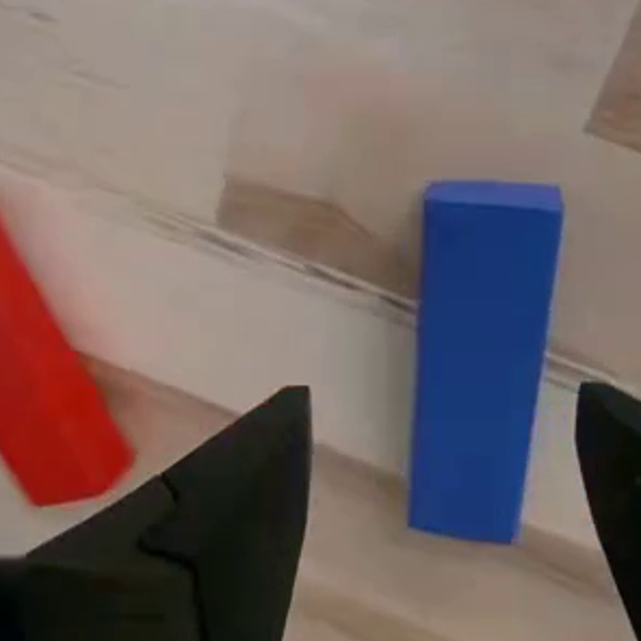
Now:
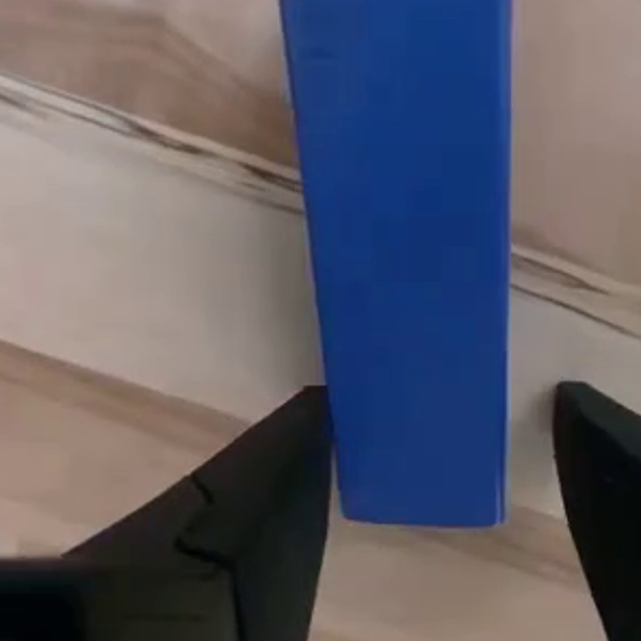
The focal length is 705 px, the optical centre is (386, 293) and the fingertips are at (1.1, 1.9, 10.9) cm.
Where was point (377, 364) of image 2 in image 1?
[457, 426]
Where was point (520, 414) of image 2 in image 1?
[541, 466]
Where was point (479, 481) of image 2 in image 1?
[504, 509]
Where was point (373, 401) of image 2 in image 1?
[442, 449]
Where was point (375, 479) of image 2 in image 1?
[436, 501]
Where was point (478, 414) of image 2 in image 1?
[508, 464]
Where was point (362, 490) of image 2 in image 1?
[425, 508]
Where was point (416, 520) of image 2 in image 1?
[459, 534]
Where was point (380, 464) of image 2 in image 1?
[440, 491]
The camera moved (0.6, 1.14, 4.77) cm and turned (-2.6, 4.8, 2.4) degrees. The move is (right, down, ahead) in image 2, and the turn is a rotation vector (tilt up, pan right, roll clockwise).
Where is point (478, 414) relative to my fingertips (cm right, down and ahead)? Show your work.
In image 1: (508, 464)
Lens distortion: too large to triangulate
Depth by eye ≈ 9.1 cm
Right of the camera = (x - centre x) · depth / focal length = (478 - 386) · 9.1 / 705 = 1.2 cm
Down from the camera = (y - centre y) · depth / focal length = (414 - 293) · 9.1 / 705 = 1.6 cm
From the fingertips = (right, down, depth) - fingertips = (1.2, 1.6, 9.1) - (1.1, 1.9, 10.9) = (0.1, -0.3, -1.8) cm
Would closing now pinch that exact spot? yes
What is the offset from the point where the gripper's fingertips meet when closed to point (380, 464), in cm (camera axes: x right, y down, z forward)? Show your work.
In image 1: (440, 491)
Lens distortion: small
With the camera's turn undone = (440, 491) rotated by (2.6, -4.8, -2.4) degrees = (388, 455)
Shift in y = 455 - 464 = -9 px, too small to triangulate
Depth by eye ≈ 9.6 cm
Right of the camera = (x - centre x) · depth / focal length = (380 - 386) · 9.6 / 705 = -0.1 cm
Down from the camera = (y - centre y) · depth / focal length = (464 - 293) · 9.6 / 705 = 2.3 cm
From the fingertips = (right, down, depth) - fingertips = (-0.1, 2.3, 9.6) - (1.1, 1.9, 10.9) = (-1.2, 0.4, -1.3) cm
Would closing now pinch that exact spot? yes
